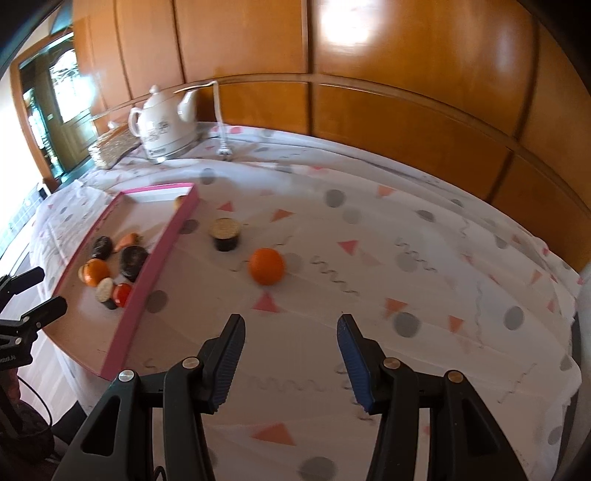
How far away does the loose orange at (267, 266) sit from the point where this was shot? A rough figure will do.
About 23 cm.
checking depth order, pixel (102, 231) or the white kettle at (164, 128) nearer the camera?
Pixel (102, 231).
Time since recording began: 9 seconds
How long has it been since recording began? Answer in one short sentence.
It has been 9 seconds since recording began.
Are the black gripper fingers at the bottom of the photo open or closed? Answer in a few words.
They are open.
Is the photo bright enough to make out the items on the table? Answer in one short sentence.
Yes, the scene is lit well enough to see the items on the table clearly.
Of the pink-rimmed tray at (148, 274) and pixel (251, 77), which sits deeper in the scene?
Pixel (251, 77).
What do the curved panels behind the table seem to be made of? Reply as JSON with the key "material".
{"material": "wood"}
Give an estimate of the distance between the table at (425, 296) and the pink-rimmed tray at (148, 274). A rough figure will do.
About 33 cm.
